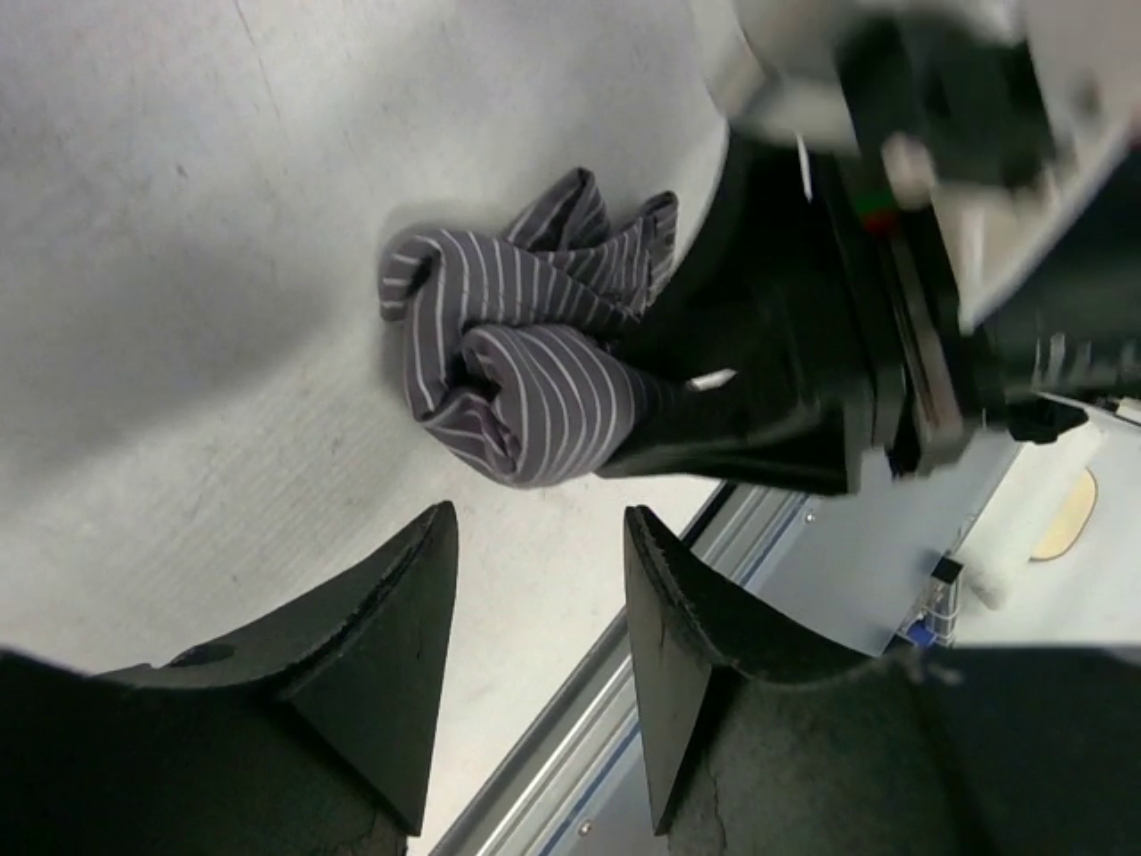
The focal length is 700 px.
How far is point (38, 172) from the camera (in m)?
0.13
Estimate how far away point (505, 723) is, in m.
0.31
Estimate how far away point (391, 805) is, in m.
0.09
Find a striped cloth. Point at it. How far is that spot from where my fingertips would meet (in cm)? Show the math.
Where the fingertips would meet: pixel (543, 517), depth ≈ 14.9 cm
Striped cloth: pixel (512, 316), depth ≈ 20.0 cm
Forward = object depth - fingertip depth = 20.0 - 14.9 = 5.1 cm
Right of the fingertips ≈ -1.0 cm
Down from the fingertips ≈ -5.1 cm
Distance = sqrt(forward^2 + right^2 + down^2) = sqrt(5.1^2 + (-1.0)^2 + (-5.1)^2) = 7.3 cm
